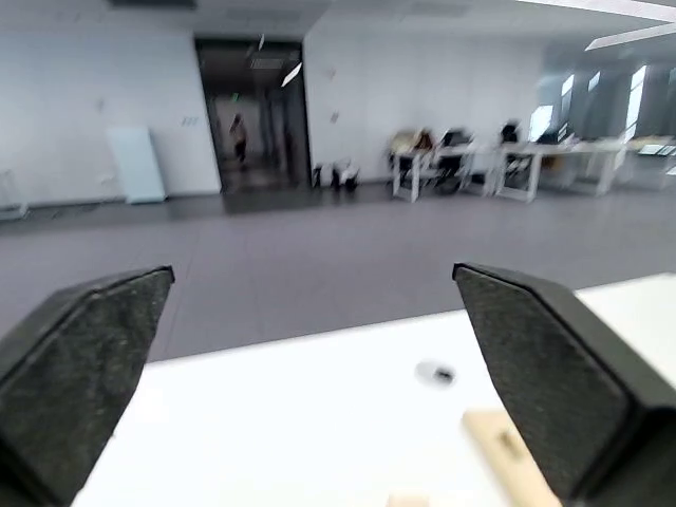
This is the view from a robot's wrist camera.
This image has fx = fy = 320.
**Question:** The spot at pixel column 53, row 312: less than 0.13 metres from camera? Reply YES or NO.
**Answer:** YES.

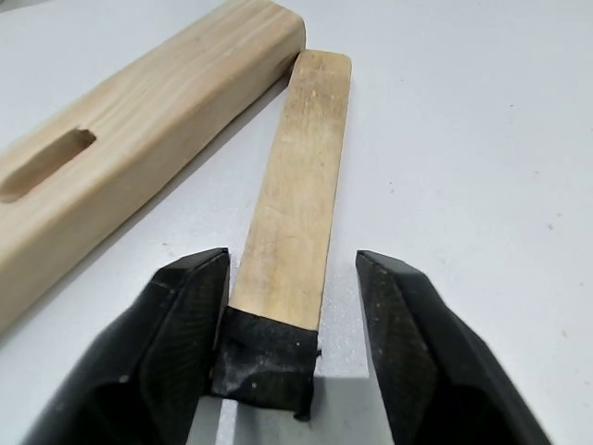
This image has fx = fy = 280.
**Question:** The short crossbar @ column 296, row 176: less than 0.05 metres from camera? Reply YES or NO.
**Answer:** NO.

